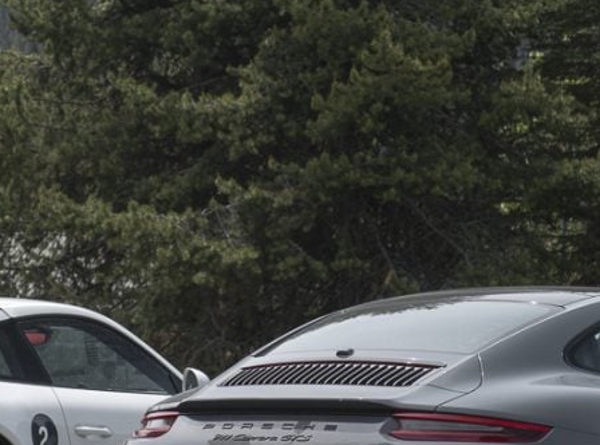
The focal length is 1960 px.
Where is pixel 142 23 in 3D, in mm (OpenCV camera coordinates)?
(-2978, -3769, 36985)

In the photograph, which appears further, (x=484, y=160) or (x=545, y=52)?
(x=545, y=52)

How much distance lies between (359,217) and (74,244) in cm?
516

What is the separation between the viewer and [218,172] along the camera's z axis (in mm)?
35000

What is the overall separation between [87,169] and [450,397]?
29184 mm

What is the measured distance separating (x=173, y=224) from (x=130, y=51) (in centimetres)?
607

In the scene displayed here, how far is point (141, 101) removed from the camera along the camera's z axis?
115ft

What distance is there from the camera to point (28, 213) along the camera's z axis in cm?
3484

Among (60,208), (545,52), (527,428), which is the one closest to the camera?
(527,428)

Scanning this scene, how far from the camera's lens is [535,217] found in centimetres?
4041

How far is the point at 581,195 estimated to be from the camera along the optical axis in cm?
3863

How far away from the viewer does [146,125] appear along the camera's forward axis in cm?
3551

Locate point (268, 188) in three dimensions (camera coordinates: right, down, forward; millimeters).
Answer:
(-540, -586, 33615)

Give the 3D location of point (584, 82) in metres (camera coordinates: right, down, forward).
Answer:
(6.27, -3.09, 43.66)

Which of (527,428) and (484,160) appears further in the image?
(484,160)

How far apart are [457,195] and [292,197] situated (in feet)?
12.1

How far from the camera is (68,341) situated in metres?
9.91

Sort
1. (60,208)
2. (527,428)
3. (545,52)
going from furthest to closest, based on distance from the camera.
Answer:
(545,52), (60,208), (527,428)

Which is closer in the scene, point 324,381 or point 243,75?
point 324,381

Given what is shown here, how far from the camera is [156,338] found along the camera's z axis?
113 ft

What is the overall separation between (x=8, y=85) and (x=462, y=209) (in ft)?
29.2

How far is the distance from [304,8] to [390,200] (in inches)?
145

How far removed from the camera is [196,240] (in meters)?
32.4
